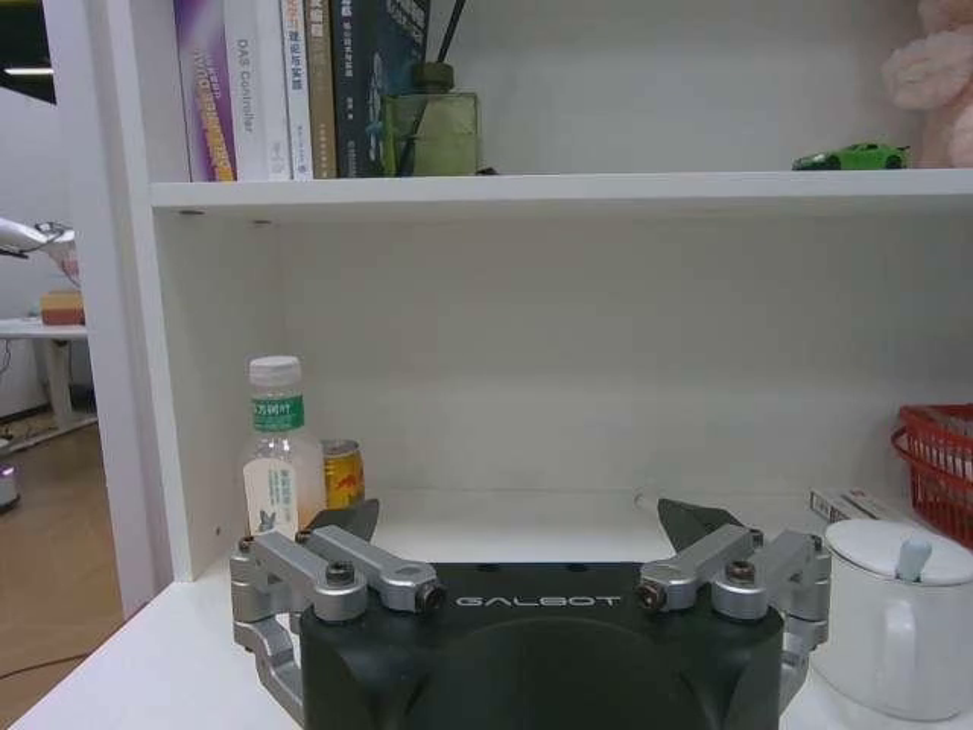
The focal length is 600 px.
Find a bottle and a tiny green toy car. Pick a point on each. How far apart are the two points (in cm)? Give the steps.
Bottle: at (282, 463), depth ≈ 48.1 cm
Tiny green toy car: at (867, 155), depth ≈ 45.1 cm
Offset in the image plane ≈ 51.2 cm
Depth offset = 48.1 - 45.1 = 3.0 cm
Straight-line distance = √(offset in the image plane² + depth offset²) = √(51.2² + 3.0²) = 51.3 cm
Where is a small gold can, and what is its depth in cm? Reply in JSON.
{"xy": [342, 455], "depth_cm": 61.4}
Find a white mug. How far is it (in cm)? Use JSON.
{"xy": [897, 653], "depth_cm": 36.1}
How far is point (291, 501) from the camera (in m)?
0.484
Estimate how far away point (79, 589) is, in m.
1.897
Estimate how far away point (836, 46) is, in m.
0.629
